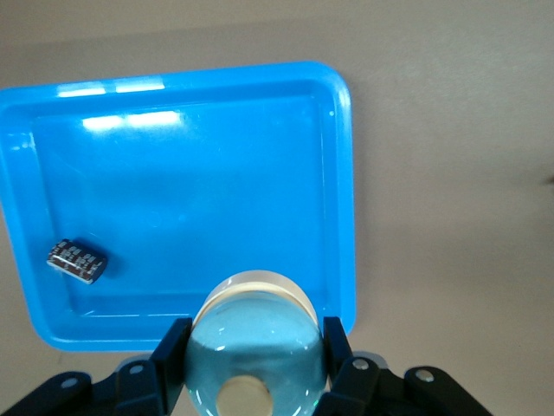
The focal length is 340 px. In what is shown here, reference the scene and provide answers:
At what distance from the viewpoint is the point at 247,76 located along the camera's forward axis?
0.904 feet

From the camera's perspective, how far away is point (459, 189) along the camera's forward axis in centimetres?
31.3

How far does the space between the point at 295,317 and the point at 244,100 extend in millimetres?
230

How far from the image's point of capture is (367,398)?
0.091m

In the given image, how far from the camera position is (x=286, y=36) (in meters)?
0.294

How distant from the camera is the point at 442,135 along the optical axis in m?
0.303

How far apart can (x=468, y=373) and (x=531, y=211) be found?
18.3 cm

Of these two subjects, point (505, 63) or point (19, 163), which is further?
point (19, 163)

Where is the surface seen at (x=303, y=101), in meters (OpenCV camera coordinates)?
(0.022, -0.097, 0.303)

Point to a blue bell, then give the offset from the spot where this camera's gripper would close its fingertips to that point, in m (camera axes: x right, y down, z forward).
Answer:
[253,325], offset (0.001, -0.017, -0.041)

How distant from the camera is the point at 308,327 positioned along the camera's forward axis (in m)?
0.130

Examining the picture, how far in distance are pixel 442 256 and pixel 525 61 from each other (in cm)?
18.5

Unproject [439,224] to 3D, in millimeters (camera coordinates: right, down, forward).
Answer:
(154, 14, 321)

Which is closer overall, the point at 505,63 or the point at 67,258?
the point at 505,63

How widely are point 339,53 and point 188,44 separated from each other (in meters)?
0.136

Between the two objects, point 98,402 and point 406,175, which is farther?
point 406,175

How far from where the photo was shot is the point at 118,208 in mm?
339

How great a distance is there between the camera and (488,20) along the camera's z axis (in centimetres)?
28.0
